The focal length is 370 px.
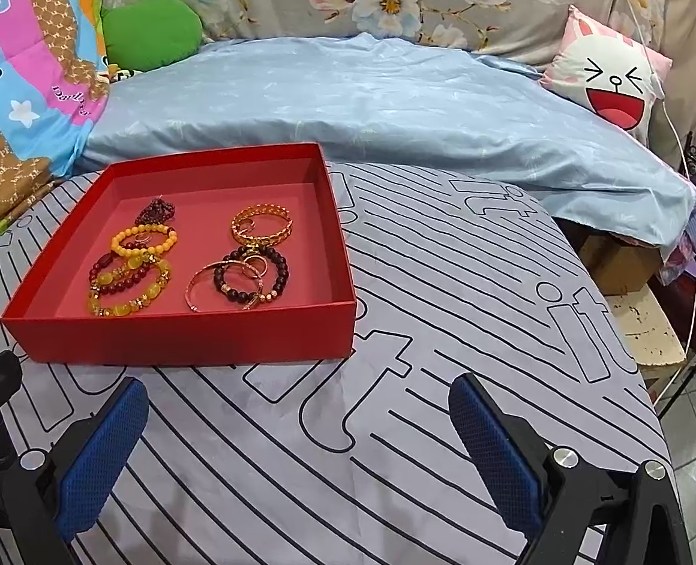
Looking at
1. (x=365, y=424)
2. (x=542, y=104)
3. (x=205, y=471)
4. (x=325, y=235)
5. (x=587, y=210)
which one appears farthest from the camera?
(x=542, y=104)

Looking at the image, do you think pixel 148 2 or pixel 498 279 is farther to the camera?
pixel 148 2

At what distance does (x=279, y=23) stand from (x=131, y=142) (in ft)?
2.736

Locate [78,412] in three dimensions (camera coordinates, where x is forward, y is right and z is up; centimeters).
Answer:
(18.3, -17.1, -8.7)

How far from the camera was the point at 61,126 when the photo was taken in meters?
0.444

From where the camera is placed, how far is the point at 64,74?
49.7cm

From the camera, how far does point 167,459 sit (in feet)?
0.572

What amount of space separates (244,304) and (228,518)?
0.492 feet

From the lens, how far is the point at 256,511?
16.1cm

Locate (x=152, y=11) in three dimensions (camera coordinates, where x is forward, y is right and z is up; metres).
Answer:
(0.794, -0.566, 0.838)

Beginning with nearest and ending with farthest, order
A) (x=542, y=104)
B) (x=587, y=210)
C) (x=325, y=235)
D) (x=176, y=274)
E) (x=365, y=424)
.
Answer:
(x=365, y=424) → (x=176, y=274) → (x=325, y=235) → (x=587, y=210) → (x=542, y=104)

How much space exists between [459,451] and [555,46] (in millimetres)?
1305

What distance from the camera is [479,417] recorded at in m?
0.088

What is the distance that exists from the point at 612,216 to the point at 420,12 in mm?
914

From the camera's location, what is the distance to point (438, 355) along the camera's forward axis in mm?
240

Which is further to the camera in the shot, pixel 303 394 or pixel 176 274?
pixel 176 274

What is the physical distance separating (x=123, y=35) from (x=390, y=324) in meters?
1.104

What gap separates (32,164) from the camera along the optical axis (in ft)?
1.219

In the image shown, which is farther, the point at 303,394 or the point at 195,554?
the point at 303,394

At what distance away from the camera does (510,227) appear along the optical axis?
0.363 metres

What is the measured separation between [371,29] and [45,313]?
3.993 feet

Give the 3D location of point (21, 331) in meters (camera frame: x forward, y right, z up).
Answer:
(0.175, -0.215, -0.034)

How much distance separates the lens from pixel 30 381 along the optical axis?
0.190m
